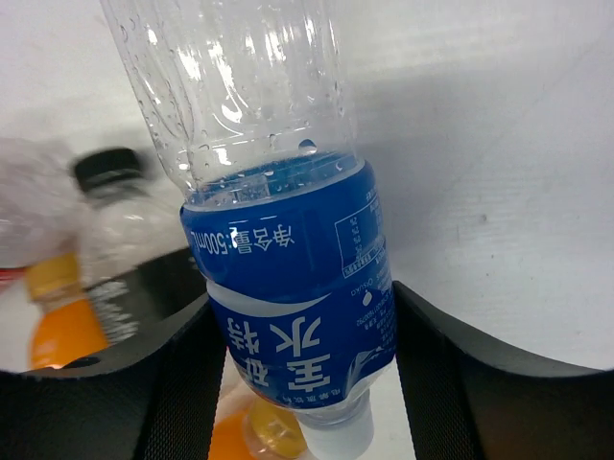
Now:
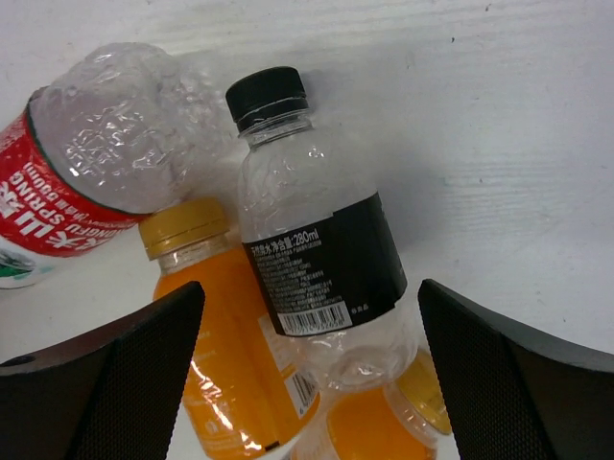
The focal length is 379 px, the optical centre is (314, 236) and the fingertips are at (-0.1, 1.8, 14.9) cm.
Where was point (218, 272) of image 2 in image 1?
[77, 313]
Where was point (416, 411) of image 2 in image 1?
[265, 444]
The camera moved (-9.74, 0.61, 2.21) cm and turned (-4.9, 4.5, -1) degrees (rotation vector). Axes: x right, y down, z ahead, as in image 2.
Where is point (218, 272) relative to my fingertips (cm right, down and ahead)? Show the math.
In image 1: (77, 313)
Lens distortion: small
Corrected for the turn = (77, 313) rotated by (4.9, -4.5, 1) degrees = (36, 278)
Parallax in x = 36 − 218 = -182 px
Pixels from centre = 36 − 314 = -278 px
Depth = (focal length × move right − pixels from centre × move ahead) / parallax = (379 × (-9.74) − (-278) × 2.21) / (-182) = (-3691.46 − (-614.38)) / (-182) = -3077.08 / (-182) = 16.9 cm
Right of the camera = (x − centre x) × depth / focal length = (218 − 314) × 16.9 / 379 = -4.3 cm
Down from the camera = (y − centre y) × depth / focal length = (272 − 236) × 16.9 / 379 = 1.6 cm
From the fingertips = (right, down, depth) − fingertips = (-4.3, 1.6, 16.9) − (-0.1, 1.8, 14.9) = (-4.2, -0.2, 2.0) cm
Between the fingers? maybe
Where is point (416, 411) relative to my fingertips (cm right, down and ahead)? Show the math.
In image 1: (265, 444)
Lens distortion: small
Corrected for the turn = (265, 444) rotated by (4.9, -4.5, 1) degrees = (234, 405)
Parallax in x = 234 − 416 = -182 px
Pixels from centre = 234 − 314 = -80 px
Depth = (focal length × move right − pixels from centre × move ahead) / parallax = (379 × (-9.74) − (-80) × 2.21) / (-182) = (-3691.46 − (-176.8)) / (-182) = -3514.66 / (-182) = 19.3 cm
Right of the camera = (x − centre x) × depth / focal length = (416 − 314) × 19.3 / 379 = 5.2 cm
Down from the camera = (y − centre y) × depth / focal length = (411 − 236) × 19.3 / 379 = 8.9 cm
From the fingertips = (right, down, depth) − fingertips = (5.2, 8.9, 19.3) − (-0.1, 1.8, 14.9) = (5.3, 7.1, 4.4) cm
Between the fingers? no
